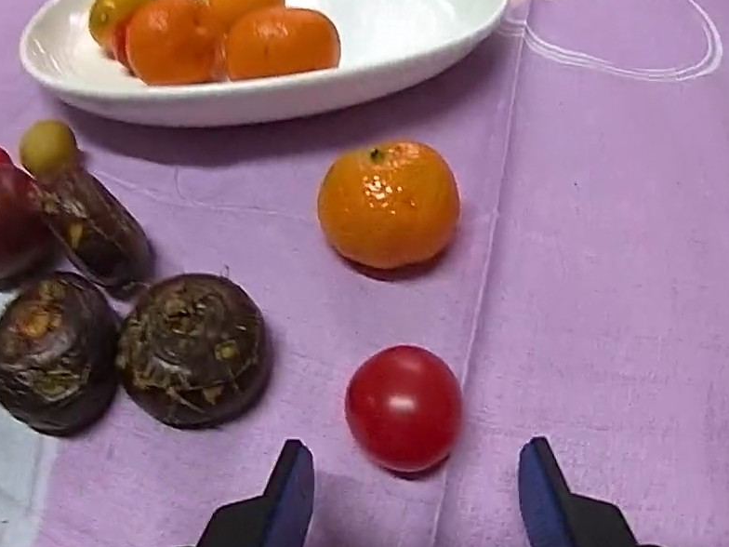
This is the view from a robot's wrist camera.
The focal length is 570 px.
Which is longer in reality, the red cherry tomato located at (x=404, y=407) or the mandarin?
mandarin

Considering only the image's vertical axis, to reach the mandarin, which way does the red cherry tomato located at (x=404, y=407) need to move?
up

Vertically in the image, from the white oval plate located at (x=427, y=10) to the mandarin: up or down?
down

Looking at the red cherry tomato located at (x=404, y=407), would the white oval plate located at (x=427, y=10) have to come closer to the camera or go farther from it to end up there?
closer

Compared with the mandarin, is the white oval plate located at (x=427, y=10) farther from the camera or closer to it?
farther

